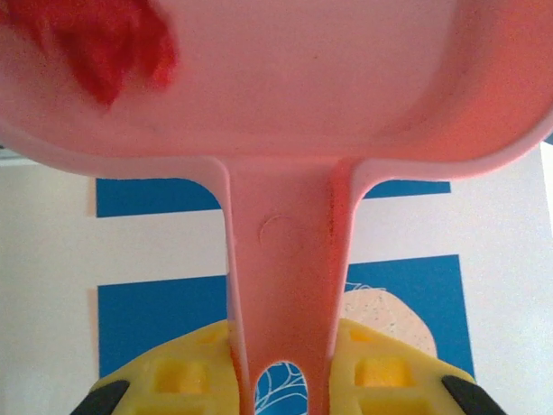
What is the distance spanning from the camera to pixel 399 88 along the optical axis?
98 millimetres

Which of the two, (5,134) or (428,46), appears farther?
(428,46)

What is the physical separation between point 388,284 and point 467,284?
14.3 cm

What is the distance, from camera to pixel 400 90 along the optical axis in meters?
0.098

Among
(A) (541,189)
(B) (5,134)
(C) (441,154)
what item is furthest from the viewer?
(A) (541,189)

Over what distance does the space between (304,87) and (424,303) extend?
0.598 m

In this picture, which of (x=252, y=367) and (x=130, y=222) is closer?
(x=252, y=367)

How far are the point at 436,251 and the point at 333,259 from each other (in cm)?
61.1

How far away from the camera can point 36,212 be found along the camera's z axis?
22.95 inches

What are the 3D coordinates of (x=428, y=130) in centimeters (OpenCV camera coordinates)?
(4.2, -2.1, 9.8)

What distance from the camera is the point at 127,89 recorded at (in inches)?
3.72

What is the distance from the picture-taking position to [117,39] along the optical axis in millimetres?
92

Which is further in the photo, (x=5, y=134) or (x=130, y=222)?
(x=130, y=222)

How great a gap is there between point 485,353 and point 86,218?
2.345ft

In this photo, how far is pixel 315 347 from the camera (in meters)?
0.075

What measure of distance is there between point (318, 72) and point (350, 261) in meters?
0.539

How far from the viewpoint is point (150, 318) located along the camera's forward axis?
57.7 centimetres

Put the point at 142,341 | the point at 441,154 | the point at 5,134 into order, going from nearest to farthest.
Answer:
1. the point at 5,134
2. the point at 441,154
3. the point at 142,341

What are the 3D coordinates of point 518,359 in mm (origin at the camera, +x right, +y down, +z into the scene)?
(418, 262, 603)

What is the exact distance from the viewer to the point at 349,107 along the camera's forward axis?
0.098 metres

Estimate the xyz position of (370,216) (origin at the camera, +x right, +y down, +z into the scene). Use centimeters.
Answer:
(16.4, 1.5, 61.8)

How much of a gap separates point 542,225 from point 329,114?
2.355ft

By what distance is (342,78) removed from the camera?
0.318ft
